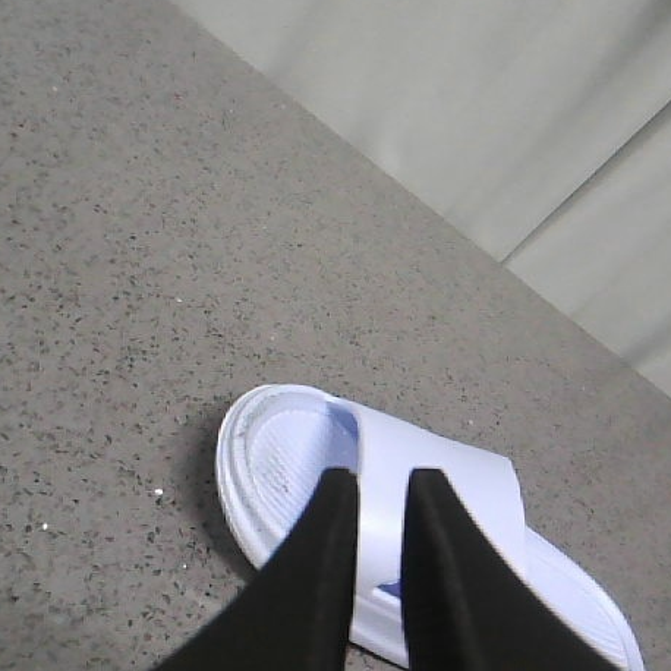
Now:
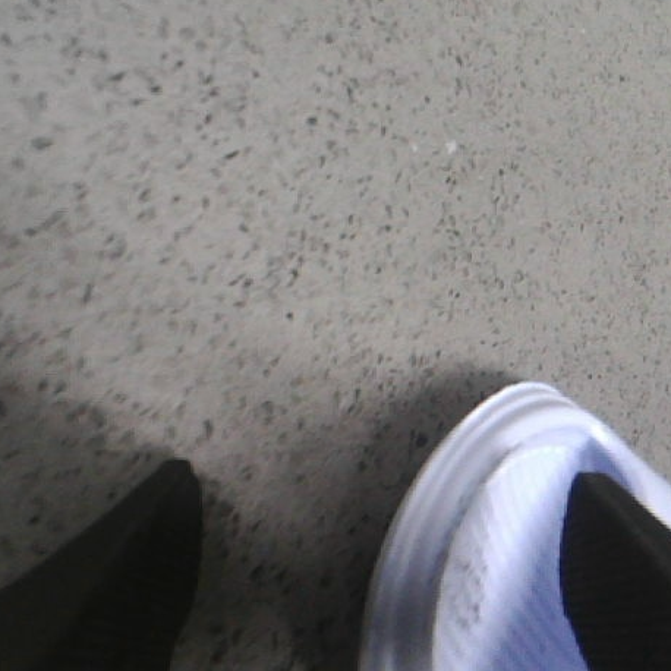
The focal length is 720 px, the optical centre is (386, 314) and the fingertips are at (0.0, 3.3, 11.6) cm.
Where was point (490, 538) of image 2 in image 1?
[280, 453]
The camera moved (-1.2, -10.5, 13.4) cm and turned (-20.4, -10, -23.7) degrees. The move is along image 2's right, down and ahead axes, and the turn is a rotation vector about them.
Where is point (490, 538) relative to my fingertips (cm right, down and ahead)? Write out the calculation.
Same point in image 1: (280, 453)
Lens distortion: small
With the camera's turn undone = (280, 453) rotated by (20.4, 10, 23.7) degrees = (410, 172)
Disparity in y = 172 − 538 = -366 px
Pixels from centre = 172 − 314 = -142 px
Depth = (focal length × move down − pixels from centre × move ahead) / disparity = (720 × (-10.5) − (-142) × 13.4) / (-366) = (-7560 − (-1902.8)) / (-366) = -5657.2 / (-366) = 15.5 cm
Right of the camera = (x − centre x) × depth / focal length = (490 − 386) × 15.5 / 720 = 2.2 cm
Down from the camera = (y − centre y) × depth / focal length = (538 − 314) × 15.5 / 720 = 4.8 cm
Offset = (right, down, depth) − fingertips = (2.2, 4.8, 15.5) − (0.0, 3.3, 11.6) = (2.2, 1.5, 3.9) cm
Would closing now pinch that exact spot? no
